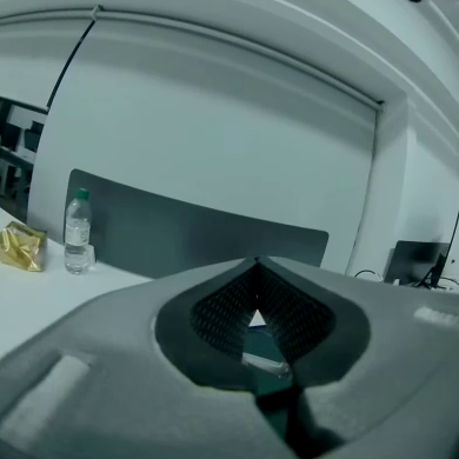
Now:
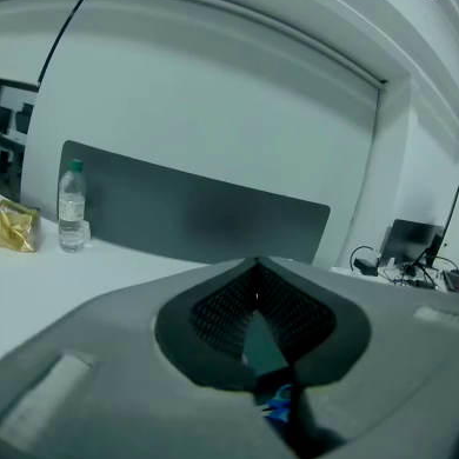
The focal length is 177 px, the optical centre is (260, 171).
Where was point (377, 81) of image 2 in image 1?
[374, 103]
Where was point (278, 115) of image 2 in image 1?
[277, 142]
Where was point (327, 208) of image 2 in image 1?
[326, 234]
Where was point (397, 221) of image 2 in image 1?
[400, 243]
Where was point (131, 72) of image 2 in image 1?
[136, 102]
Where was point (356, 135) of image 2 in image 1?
[355, 158]
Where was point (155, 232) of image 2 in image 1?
[158, 259]
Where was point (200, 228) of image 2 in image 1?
[201, 256]
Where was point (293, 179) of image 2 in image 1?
[294, 204]
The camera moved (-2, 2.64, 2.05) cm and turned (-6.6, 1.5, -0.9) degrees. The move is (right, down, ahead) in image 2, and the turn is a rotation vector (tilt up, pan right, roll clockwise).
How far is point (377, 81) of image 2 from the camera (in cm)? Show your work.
Same point in image 1: (374, 103)
Lens distortion: too large to triangulate
Depth by eye ≈ 90.9 cm
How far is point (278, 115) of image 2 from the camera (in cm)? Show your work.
Same point in image 1: (277, 142)
Lens distortion: small
Corrected for the turn = (277, 142) rotated by (6.6, -1.5, 0.9) degrees = (273, 121)
Parallax in y = 121 - 115 = 6 px, too small to triangulate
Depth by eye ≈ 77.6 cm
